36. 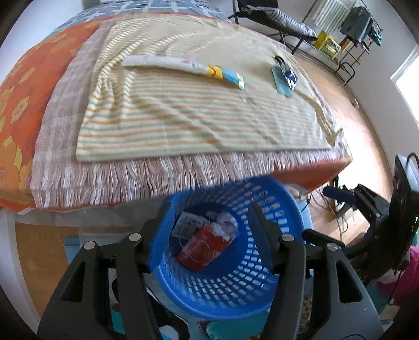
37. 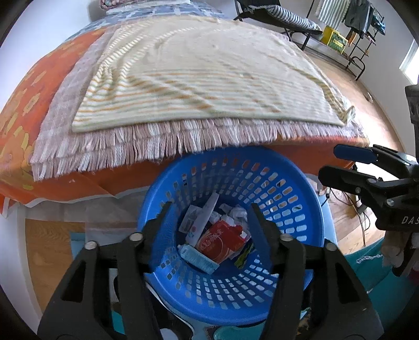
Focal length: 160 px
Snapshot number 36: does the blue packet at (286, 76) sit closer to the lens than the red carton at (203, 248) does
yes
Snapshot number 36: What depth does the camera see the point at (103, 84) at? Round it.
17 cm
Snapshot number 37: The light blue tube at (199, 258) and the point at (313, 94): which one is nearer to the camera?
the point at (313, 94)
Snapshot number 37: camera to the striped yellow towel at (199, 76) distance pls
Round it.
20 cm
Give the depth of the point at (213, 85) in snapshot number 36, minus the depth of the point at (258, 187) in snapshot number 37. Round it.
-8 cm
